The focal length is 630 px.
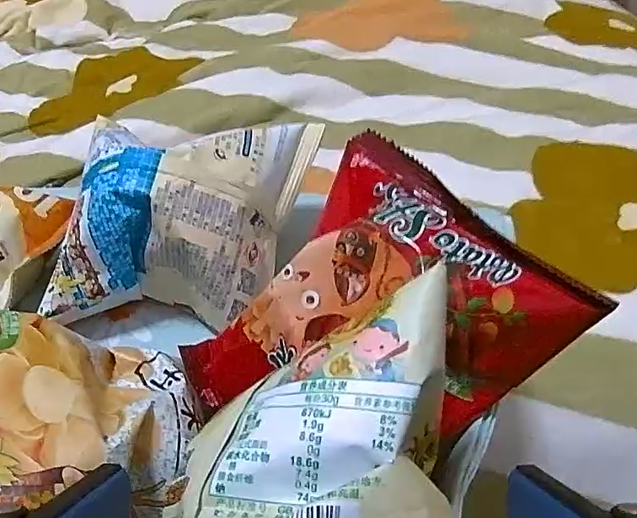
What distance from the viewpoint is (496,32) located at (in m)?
0.90

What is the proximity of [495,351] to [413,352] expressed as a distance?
65 millimetres

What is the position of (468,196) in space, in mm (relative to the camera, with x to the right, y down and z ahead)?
(154, -66, 636)

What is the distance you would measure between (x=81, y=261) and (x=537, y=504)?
0.714ft

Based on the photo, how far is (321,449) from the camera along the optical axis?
5.27 inches

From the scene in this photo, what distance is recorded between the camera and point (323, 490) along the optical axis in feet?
0.42

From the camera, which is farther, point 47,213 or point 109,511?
point 47,213

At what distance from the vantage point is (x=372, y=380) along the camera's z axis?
0.457ft

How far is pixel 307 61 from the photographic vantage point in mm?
836

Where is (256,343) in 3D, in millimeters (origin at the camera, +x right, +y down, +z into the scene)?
(-22, 30, 222)

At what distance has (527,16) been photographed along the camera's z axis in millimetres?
950

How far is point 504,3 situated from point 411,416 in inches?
39.54

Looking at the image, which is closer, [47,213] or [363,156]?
[363,156]

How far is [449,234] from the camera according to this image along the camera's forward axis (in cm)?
20.0

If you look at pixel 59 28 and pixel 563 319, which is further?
pixel 59 28

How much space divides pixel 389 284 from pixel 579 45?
33.42 inches

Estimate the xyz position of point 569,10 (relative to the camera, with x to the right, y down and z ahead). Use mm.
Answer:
(431, -440, 971)

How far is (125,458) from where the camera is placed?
169mm

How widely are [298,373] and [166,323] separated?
154 millimetres

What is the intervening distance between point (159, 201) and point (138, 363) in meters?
0.07

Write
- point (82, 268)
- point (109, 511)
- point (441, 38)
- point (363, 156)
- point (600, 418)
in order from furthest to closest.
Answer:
point (441, 38) → point (600, 418) → point (82, 268) → point (363, 156) → point (109, 511)

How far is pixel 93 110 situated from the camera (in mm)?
815

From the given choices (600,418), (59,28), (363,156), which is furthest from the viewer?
(59,28)
